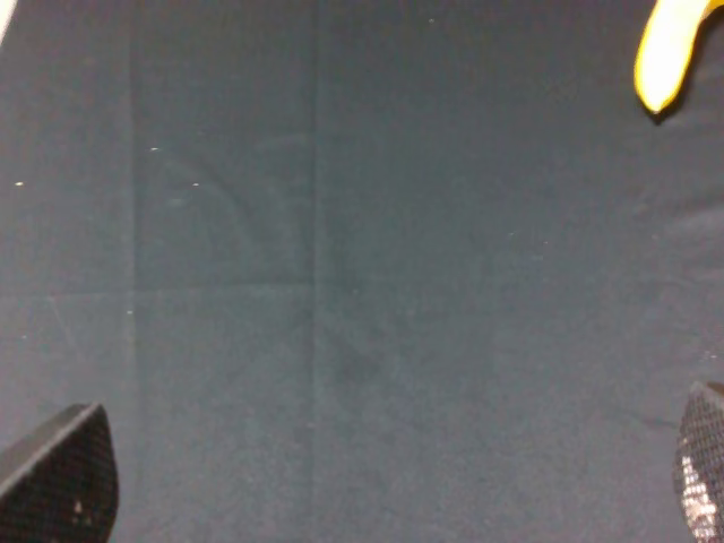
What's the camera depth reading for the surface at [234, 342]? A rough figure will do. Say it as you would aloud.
Thirty-eight centimetres.
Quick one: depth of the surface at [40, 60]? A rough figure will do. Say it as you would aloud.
Fifty centimetres.
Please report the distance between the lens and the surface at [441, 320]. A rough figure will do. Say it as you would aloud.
Thirty-eight centimetres.
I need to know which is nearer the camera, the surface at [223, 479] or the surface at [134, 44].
The surface at [223, 479].
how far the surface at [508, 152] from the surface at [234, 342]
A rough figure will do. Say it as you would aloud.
Twenty-two centimetres.
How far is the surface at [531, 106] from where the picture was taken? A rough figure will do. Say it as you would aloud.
Forty-seven centimetres.
